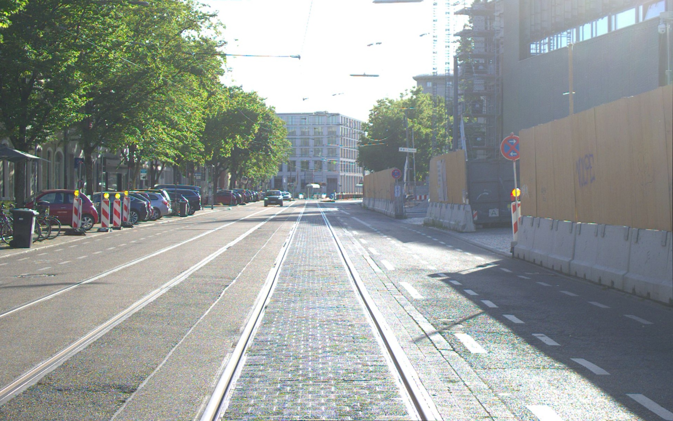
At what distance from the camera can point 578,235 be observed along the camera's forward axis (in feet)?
76.6

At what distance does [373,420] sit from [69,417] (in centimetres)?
203

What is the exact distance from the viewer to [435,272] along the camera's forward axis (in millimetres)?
22815

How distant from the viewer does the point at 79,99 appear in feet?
133

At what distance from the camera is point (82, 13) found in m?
39.6

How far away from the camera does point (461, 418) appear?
26.4 ft

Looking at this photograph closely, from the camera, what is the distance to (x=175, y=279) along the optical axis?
19782 mm

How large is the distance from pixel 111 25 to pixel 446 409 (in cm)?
3375

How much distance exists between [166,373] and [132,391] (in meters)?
0.94

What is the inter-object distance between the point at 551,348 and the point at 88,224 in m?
31.5

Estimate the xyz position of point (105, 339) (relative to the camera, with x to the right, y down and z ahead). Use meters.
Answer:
(-2.29, 1.33, 12.02)

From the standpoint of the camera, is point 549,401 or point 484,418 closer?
point 484,418

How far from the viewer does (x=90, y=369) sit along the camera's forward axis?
33.3 feet

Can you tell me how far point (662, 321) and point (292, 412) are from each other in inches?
300

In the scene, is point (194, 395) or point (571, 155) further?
point (571, 155)

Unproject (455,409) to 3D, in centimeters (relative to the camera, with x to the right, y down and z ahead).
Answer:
(85, 141, 840)

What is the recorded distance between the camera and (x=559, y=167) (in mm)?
25272

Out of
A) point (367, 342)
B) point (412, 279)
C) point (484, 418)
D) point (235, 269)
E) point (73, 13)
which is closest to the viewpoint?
point (484, 418)

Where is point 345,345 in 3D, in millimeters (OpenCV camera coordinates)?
(110, 1386, 12065)

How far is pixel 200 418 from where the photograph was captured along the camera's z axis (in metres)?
8.22

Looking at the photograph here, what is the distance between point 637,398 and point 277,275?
1311cm

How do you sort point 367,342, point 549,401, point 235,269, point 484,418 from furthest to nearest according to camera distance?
1. point 235,269
2. point 367,342
3. point 549,401
4. point 484,418

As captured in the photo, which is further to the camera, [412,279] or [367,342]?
[412,279]
